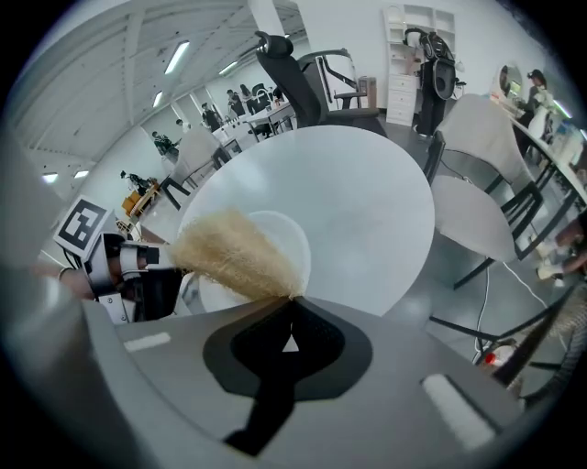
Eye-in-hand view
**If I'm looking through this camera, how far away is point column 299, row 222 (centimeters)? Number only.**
17.8

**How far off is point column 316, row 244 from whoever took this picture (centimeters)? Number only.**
15.5

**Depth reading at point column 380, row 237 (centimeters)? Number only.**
13.6

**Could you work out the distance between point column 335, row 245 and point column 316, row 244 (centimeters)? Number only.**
2.0

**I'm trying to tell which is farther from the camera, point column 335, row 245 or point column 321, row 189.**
point column 321, row 189

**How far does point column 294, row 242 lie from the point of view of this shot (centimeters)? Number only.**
16.1

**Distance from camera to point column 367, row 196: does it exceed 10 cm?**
yes

